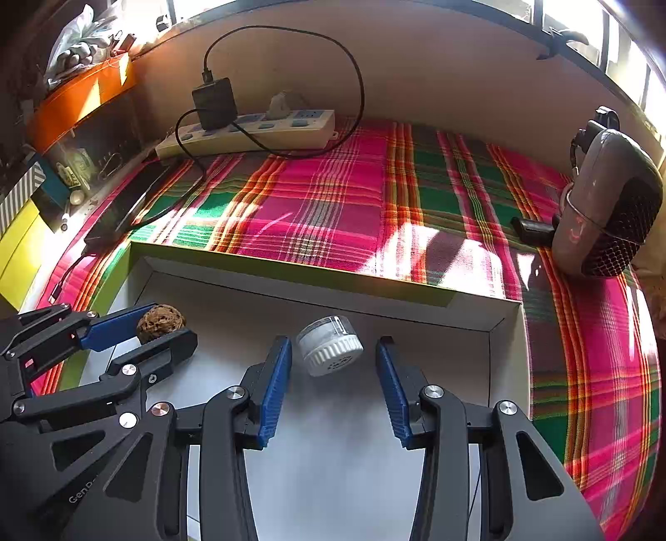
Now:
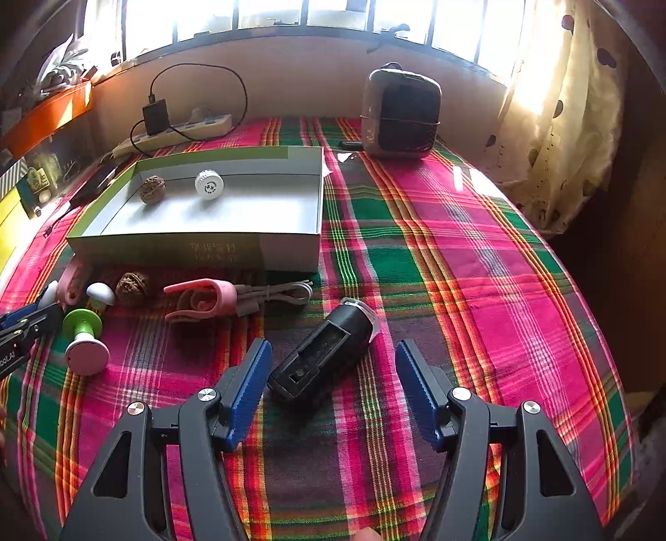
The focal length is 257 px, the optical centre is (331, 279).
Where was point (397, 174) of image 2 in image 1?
[587, 329]
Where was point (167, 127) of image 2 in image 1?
[231, 122]
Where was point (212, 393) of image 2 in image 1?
on the gripper
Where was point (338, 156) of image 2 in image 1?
[518, 264]
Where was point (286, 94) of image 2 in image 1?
[419, 92]
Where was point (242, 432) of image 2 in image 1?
on the gripper
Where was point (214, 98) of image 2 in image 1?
[308, 80]
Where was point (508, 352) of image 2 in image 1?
out of view
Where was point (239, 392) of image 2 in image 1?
on the gripper
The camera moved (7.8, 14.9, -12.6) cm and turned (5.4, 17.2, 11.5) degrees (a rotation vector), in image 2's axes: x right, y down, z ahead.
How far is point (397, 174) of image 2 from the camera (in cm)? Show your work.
Same point in image 1: (587, 329)
Lens distortion: too large to triangulate
Depth ≈ 30.0 cm
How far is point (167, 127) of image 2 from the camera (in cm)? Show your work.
Same point in image 1: (231, 122)
Lens distortion: too large to triangulate
Depth ≈ 36.6 cm
